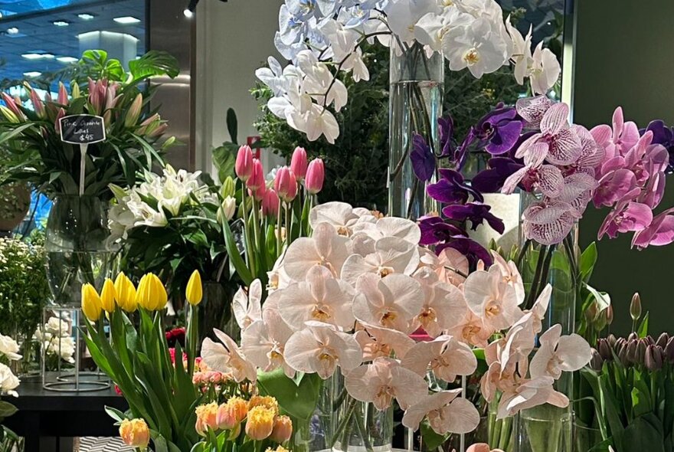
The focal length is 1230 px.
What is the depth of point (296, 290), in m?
1.51
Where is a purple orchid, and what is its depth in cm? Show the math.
Location: (474, 215)
Endpoints: (444, 207), (505, 225)
Apparent size = sqrt((505 - 444)**2 + (225 - 207)**2) = 64 px
Actual size ~ 8.3 cm
Depth = focal length * actual size / apparent size = 1230 * 8.3 / 64 = 159.5 cm
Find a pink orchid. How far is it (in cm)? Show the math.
Location: (322, 350)
Endpoints: (285, 348), (362, 353)
Apparent size = sqrt((362 - 285)**2 + (353 - 348)**2) = 77 px
Actual size ~ 9.4 cm
Depth = focal length * actual size / apparent size = 1230 * 9.4 / 77 = 150.2 cm
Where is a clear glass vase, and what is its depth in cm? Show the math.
Location: (412, 122)
Endpoints: (406, 216), (417, 43)
Apparent size = sqrt((417 - 406)**2 + (216 - 43)**2) = 173 px
Actual size ~ 25.7 cm
Depth = focal length * actual size / apparent size = 1230 * 25.7 / 173 = 182.7 cm
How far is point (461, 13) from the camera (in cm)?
170.0
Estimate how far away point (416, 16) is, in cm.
169.3
